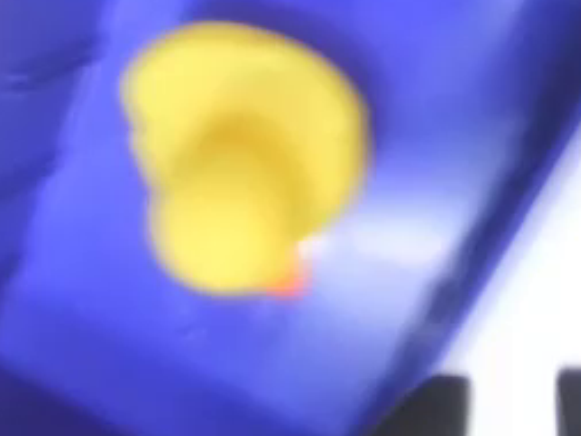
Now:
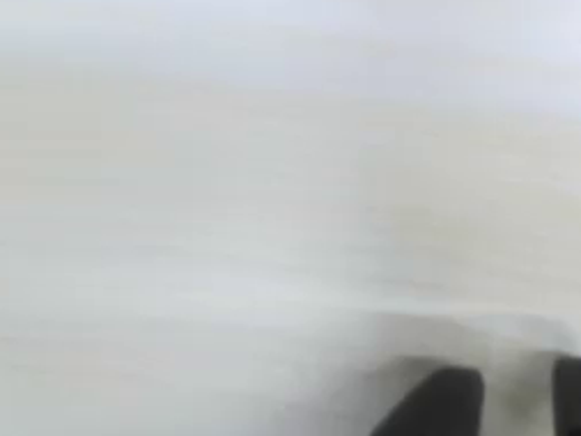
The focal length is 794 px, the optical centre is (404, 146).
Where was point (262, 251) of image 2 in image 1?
out of view
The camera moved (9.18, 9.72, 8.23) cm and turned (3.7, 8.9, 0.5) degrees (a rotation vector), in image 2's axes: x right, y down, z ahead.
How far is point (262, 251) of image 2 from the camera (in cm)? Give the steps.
In image 1: out of view, so can't triangulate
Depth by eye ≈ 12.0 cm
